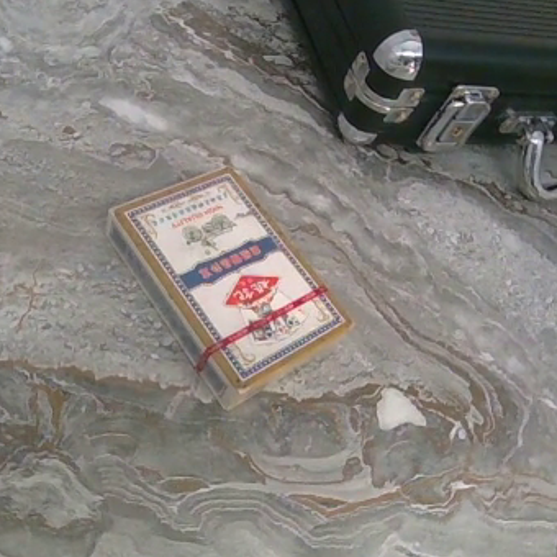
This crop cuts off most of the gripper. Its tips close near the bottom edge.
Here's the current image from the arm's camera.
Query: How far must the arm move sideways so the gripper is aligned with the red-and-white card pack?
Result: left 0.5 cm
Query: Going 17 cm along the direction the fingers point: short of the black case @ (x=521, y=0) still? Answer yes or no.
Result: yes
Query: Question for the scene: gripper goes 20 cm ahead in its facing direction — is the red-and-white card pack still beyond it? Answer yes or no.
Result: no
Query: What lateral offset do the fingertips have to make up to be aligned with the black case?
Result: right 14.2 cm
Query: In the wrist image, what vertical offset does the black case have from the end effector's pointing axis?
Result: up 6.7 cm
